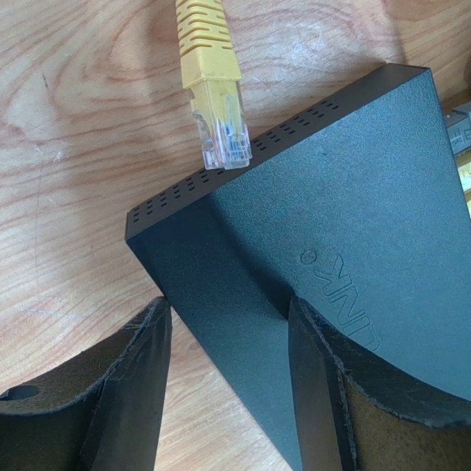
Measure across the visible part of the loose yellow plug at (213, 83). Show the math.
Actual size ≈ 1.5 cm
Opposite edges: (183, 87), (240, 80)
Size in the image = √((240 − 183)² + (87 − 80)²) = 57 px
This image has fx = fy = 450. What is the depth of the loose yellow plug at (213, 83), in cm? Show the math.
Depth = focal length × actual size ÷ size in the image = 450 × 1.5 ÷ 57 = 11.8 cm
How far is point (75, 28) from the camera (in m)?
0.127
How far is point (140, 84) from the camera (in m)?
0.136
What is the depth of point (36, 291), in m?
0.159
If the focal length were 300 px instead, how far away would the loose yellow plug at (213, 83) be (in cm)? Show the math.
Depth = focal length × actual size ÷ size in the image = 300 × 1.5 ÷ 57 = 7.9 cm
